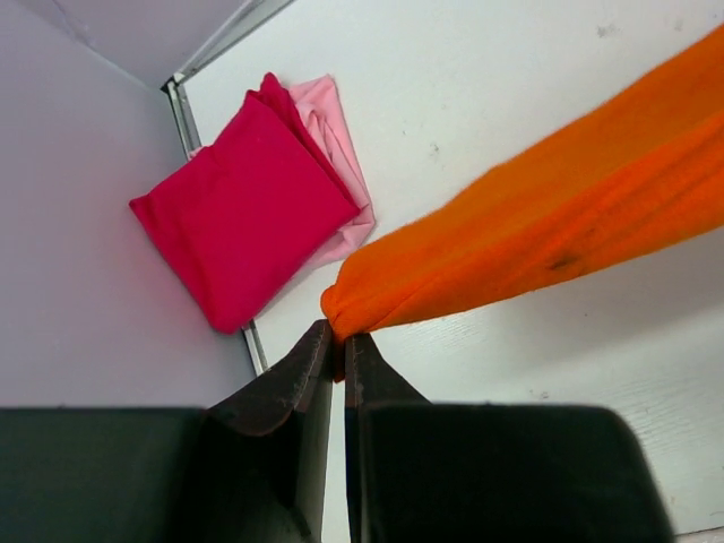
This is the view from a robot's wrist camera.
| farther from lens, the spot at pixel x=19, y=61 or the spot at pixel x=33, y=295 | the spot at pixel x=19, y=61 |
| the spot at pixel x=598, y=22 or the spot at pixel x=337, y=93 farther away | the spot at pixel x=337, y=93 |
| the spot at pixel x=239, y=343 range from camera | 60.5 centimetres |
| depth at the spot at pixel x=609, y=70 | 42.2 centimetres |
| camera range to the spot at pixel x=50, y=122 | 47.5 centimetres |
